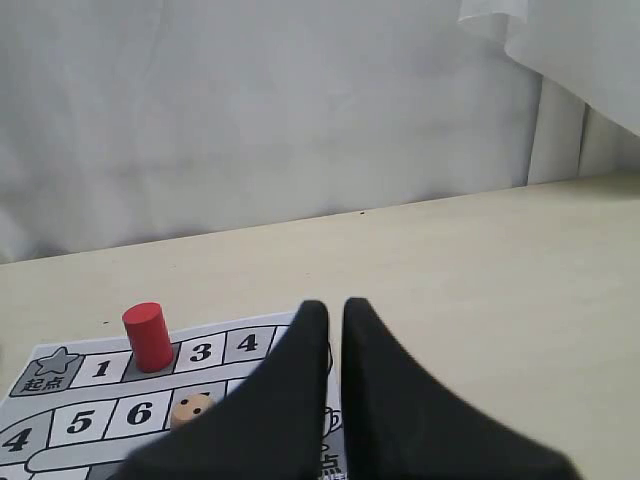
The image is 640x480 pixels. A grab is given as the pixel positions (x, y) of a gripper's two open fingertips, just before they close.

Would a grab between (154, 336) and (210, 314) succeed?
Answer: No

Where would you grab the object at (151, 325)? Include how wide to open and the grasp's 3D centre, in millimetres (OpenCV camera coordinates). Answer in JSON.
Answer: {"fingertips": [[118, 351], [179, 330]], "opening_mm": 55, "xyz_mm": [-157, 111, 461]}

